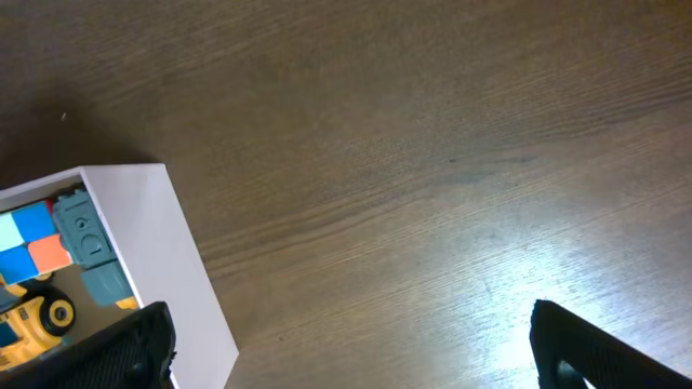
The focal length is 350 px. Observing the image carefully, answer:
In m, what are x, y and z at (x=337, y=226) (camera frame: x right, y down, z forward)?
(-0.004, 0.030, 0.315)

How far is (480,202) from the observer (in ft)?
1.05

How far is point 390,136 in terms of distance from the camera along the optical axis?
1.016 feet

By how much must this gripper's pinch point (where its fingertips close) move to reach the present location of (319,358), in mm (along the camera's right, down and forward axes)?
(-22, 119, 231)

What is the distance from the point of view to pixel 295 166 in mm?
308

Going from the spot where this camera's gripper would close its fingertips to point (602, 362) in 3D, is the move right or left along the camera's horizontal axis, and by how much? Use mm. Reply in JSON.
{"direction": "right", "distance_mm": 51}

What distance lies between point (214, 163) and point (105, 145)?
0.305 ft

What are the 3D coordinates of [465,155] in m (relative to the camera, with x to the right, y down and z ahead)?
(0.110, -0.034, 0.315)

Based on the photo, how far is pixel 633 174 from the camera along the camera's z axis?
326 mm

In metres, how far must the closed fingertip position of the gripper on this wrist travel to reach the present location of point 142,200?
0.21

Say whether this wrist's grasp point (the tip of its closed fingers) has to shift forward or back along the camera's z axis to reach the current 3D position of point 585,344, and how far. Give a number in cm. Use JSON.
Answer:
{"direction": "back", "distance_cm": 2.2}

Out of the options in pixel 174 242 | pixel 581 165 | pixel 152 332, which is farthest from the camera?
pixel 581 165

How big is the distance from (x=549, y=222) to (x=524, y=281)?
0.06 metres

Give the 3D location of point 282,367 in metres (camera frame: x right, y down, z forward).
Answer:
(-0.056, 0.163, 0.325)

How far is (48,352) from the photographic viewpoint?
0.976ft

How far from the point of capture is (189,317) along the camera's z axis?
0.831ft

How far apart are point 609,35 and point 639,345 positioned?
0.30 m

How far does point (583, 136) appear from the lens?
0.32m

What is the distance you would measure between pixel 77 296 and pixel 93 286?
0.09m

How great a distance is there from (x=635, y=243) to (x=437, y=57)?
0.26m

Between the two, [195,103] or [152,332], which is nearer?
[152,332]

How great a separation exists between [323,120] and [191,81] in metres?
0.12

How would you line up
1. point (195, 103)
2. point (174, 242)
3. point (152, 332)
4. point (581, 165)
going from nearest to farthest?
point (152, 332)
point (174, 242)
point (195, 103)
point (581, 165)

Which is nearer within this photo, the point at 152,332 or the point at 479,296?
the point at 152,332

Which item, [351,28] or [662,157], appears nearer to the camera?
[351,28]

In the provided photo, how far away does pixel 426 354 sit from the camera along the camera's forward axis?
332 millimetres

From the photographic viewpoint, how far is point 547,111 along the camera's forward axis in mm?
315
